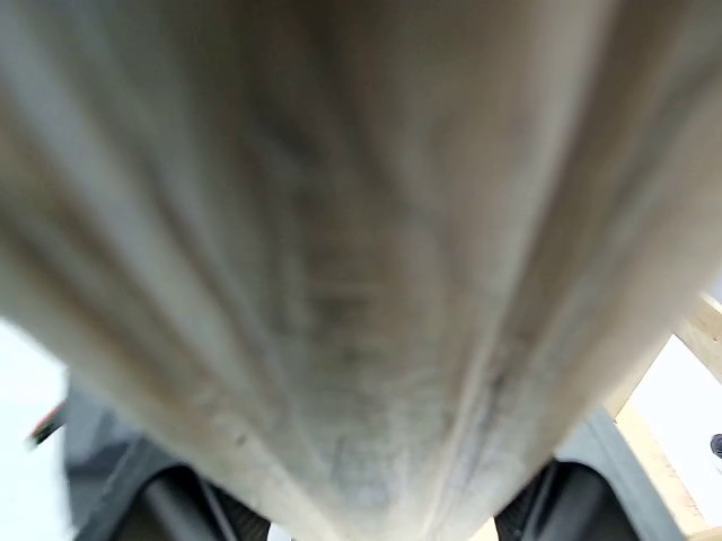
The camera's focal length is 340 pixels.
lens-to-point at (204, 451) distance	56 mm.
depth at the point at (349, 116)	43 mm.
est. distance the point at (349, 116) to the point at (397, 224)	15 mm.
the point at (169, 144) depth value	44 mm.
